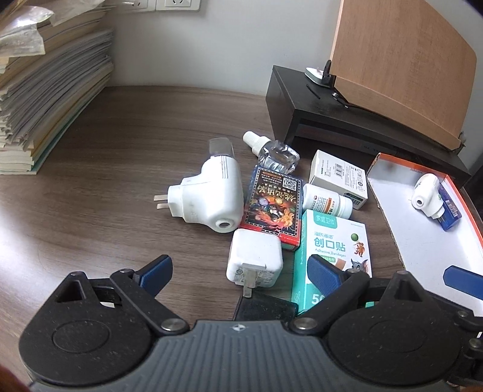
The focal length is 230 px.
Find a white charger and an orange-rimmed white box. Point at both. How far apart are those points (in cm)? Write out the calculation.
White charger: at (255, 261), depth ≈ 16.1 cm
Orange-rimmed white box: at (428, 249), depth ≈ 24.1 cm
Difference in the image plane ≈ 26.6 cm
Depth difference = 24.1 - 16.1 = 8.0 cm
Distance = √(difference in the image plane² + depth difference²) = √(26.6² + 8.0²) = 27.8 cm
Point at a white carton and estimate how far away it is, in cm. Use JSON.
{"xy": [331, 173], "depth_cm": 26.0}
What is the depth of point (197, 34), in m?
0.33
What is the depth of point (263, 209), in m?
0.21
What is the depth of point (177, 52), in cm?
35.5
